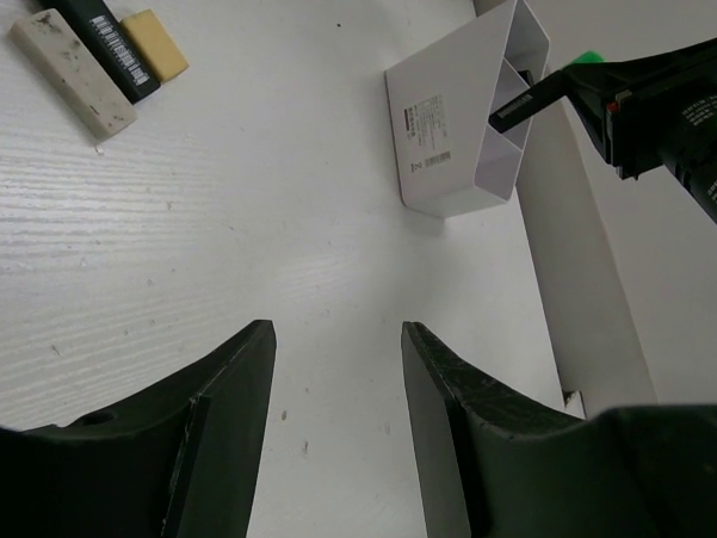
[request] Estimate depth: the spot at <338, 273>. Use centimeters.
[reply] 34.3cm.
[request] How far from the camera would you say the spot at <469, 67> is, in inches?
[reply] 15.7in.
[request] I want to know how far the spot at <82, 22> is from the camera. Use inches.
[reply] 8.3in.
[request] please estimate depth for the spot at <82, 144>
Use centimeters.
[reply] 21.2cm.
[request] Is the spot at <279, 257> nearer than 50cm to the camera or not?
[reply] Yes.
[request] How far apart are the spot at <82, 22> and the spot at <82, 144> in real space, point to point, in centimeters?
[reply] 5.5cm.
